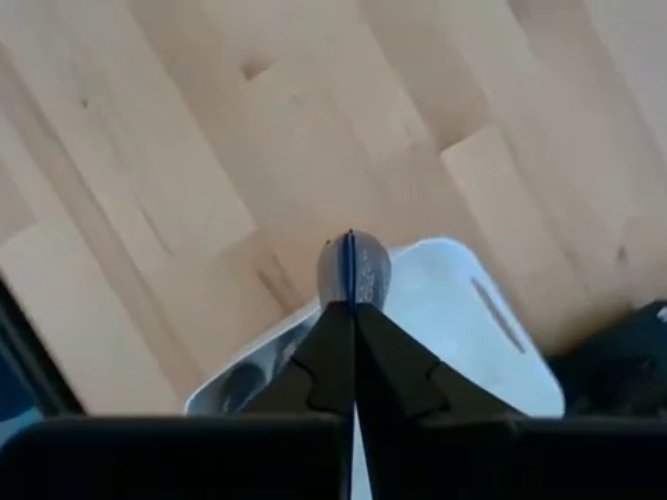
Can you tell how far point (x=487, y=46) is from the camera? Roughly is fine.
approx. 13 inches

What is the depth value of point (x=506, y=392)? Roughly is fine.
approx. 12 inches

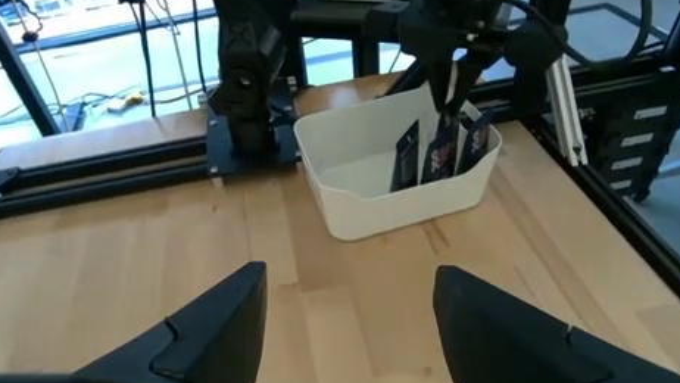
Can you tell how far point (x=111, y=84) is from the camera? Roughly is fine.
approx. 98 inches

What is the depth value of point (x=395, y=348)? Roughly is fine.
approx. 16 inches

